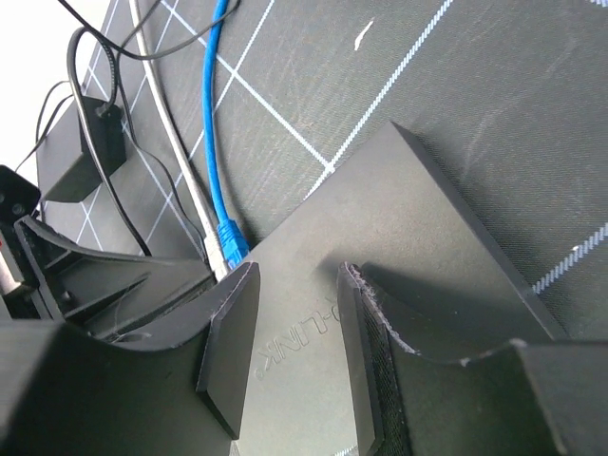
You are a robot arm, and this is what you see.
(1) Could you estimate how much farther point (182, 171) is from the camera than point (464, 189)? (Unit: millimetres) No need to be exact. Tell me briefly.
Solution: That's about 116mm.
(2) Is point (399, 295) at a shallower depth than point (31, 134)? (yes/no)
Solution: yes
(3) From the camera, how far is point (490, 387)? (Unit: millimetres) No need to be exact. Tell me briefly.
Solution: Roughly 39mm.
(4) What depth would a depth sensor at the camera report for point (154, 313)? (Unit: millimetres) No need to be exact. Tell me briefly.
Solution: It's about 208mm away.
